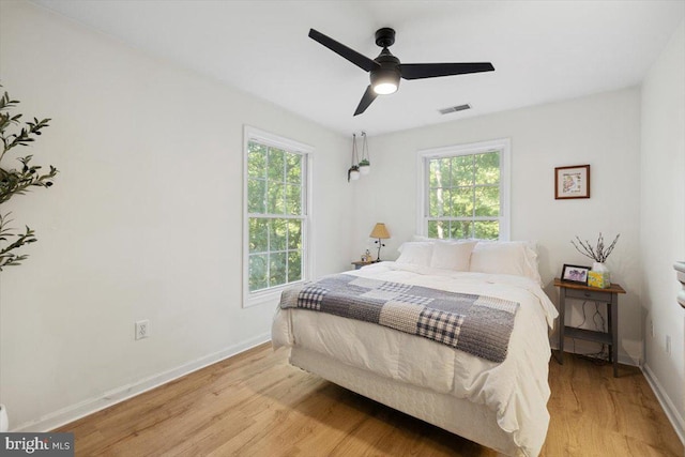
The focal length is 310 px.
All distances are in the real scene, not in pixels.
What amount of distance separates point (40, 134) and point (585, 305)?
443 cm

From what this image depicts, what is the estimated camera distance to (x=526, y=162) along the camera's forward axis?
3.33m

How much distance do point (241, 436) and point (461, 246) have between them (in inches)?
96.4

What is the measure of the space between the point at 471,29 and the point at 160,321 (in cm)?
305

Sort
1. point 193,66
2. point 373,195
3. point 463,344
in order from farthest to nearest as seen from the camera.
point 373,195, point 193,66, point 463,344

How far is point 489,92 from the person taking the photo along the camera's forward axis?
2951mm

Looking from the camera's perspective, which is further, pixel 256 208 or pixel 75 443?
pixel 256 208

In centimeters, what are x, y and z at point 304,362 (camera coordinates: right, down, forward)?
(-28, 98, 228)

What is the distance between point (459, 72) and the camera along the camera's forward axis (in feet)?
6.50

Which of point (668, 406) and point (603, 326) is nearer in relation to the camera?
point (668, 406)

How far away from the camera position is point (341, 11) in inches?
73.8

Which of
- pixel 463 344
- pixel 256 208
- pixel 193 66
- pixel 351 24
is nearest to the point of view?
pixel 463 344

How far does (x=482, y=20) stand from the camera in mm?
1949

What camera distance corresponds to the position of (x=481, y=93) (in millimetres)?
2979

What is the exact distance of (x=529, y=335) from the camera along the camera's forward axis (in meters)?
1.63

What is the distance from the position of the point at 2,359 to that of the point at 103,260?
2.25 ft

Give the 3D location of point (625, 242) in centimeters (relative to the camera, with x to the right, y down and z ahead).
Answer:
(259, 13, 286)

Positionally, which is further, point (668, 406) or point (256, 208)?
point (256, 208)

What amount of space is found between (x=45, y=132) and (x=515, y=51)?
124 inches

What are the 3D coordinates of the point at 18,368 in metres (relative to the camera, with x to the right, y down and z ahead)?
(-1.84, 0.80, 1.78)

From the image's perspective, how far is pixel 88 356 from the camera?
6.70 ft

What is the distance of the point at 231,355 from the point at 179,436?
111cm

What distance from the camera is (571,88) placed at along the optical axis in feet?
9.39
